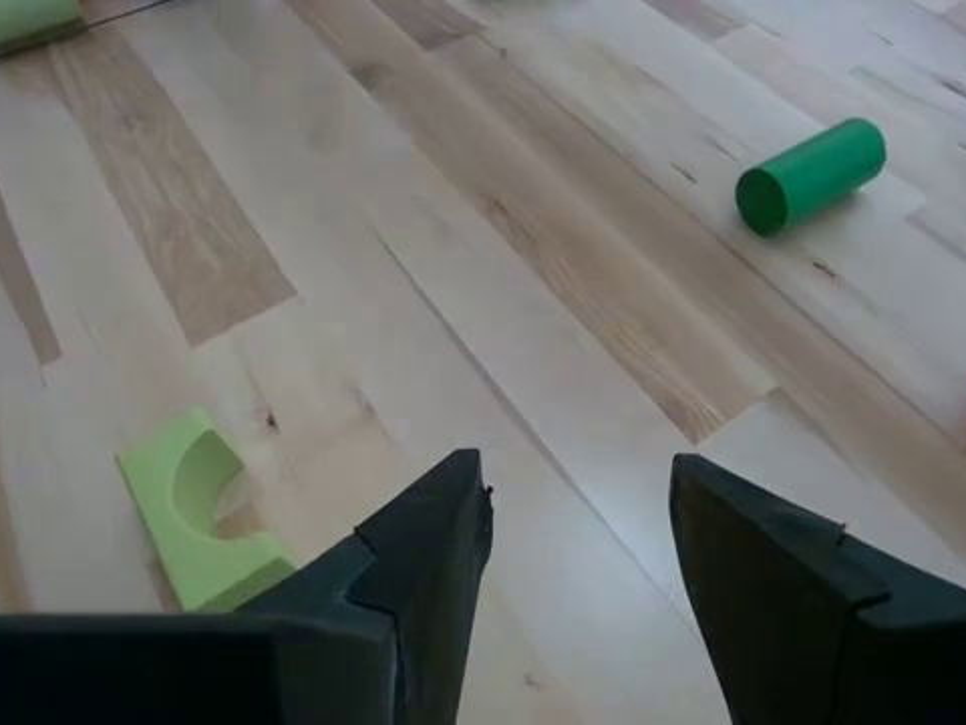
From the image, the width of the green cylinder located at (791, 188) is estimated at 1.1 inches.
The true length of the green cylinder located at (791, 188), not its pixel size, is 2.7 inches.
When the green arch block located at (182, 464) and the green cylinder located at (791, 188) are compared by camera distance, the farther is the green cylinder.
